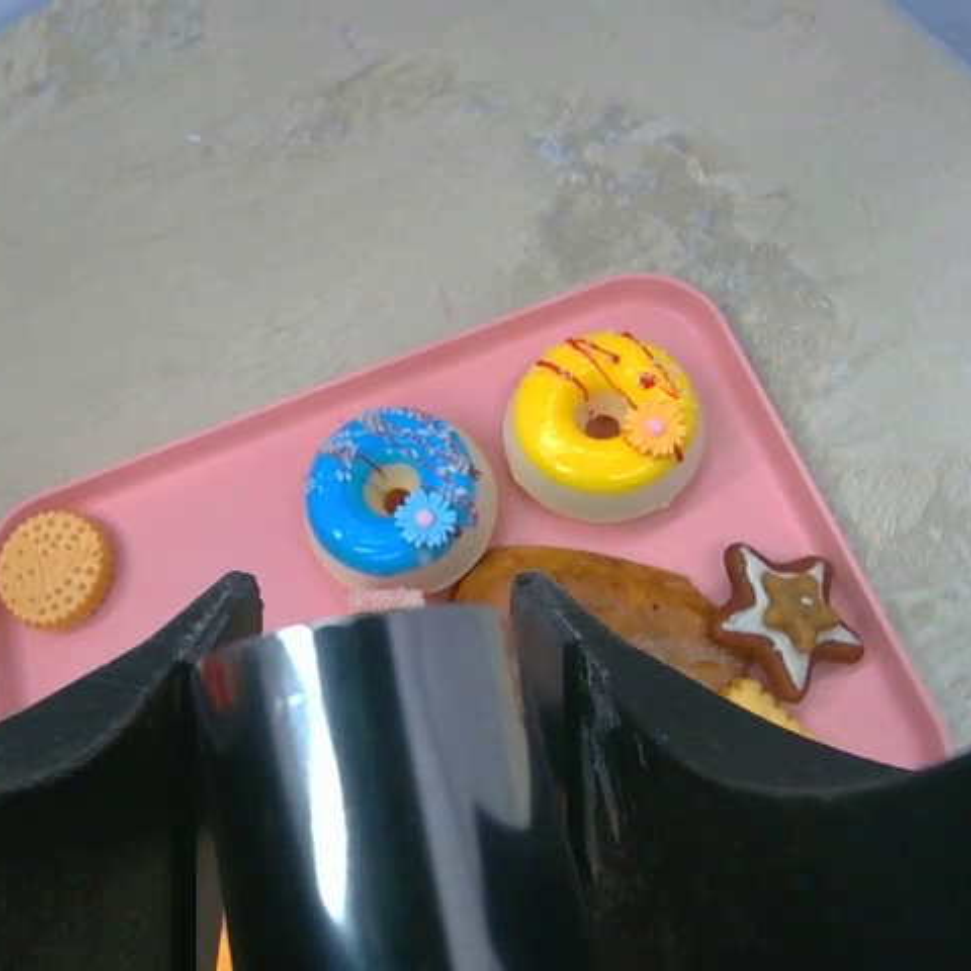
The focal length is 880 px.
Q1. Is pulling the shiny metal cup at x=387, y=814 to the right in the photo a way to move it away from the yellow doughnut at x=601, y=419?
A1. no

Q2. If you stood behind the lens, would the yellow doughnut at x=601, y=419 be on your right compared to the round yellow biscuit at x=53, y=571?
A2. yes

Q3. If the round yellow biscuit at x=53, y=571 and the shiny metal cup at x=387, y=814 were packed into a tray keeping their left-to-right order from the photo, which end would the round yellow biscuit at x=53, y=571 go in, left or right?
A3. left

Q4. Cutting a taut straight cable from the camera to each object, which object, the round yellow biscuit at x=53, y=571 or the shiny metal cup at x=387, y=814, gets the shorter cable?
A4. the shiny metal cup

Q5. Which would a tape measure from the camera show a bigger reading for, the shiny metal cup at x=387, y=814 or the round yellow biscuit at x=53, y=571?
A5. the round yellow biscuit

